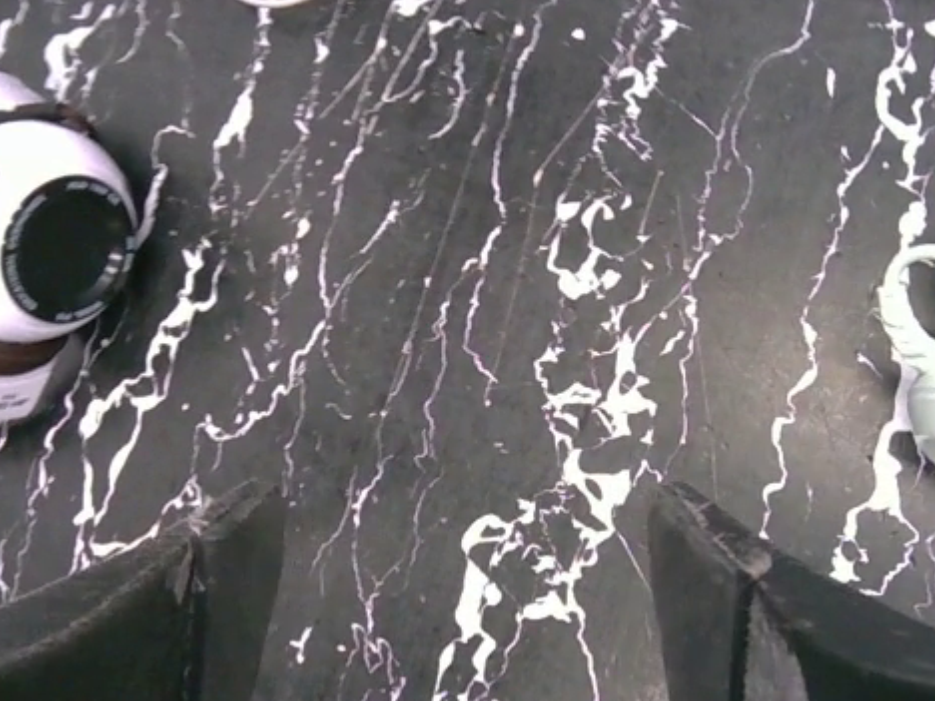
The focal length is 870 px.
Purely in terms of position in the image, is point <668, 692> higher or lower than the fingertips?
Lower.
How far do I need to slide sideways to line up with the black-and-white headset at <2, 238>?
Left: 19 cm.
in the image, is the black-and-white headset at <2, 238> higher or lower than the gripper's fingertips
Higher.
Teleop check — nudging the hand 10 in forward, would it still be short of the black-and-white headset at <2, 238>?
No.
